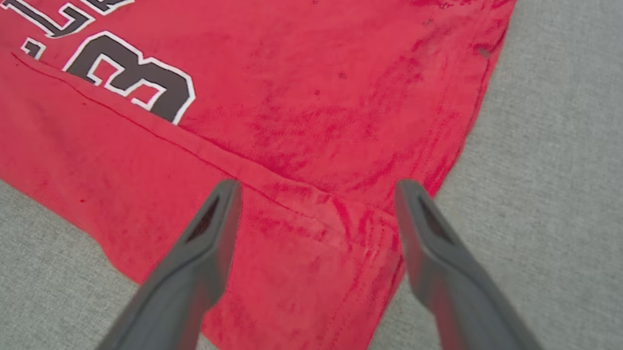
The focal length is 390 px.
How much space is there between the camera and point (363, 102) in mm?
214

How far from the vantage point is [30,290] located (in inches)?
7.45

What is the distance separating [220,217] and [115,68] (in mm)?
179

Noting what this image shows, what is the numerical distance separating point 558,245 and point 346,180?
108mm

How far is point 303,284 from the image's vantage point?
0.589ft

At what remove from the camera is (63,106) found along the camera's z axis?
0.21 m

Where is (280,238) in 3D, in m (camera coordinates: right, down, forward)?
(-0.015, 0.030, 0.186)

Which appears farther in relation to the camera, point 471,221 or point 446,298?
point 471,221

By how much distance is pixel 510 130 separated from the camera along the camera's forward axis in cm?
21.1

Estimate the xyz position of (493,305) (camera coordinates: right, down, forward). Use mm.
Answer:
(33, 23, 70)

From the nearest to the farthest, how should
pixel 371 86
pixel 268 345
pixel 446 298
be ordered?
pixel 446 298, pixel 268 345, pixel 371 86

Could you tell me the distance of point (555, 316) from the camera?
0.18 m

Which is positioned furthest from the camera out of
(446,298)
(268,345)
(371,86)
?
(371,86)

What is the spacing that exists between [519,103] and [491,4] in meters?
0.07

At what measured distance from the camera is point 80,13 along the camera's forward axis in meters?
0.24

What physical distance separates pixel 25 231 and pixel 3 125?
0.06m

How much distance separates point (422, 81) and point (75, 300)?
0.21 meters

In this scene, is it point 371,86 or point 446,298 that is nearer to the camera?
point 446,298

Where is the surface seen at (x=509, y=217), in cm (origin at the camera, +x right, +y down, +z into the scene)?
(9.8, 2.1, 19.2)

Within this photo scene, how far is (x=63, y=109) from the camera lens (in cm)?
20.7

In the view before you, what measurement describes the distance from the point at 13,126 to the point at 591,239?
30.1 centimetres

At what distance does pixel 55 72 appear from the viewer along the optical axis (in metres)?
0.22
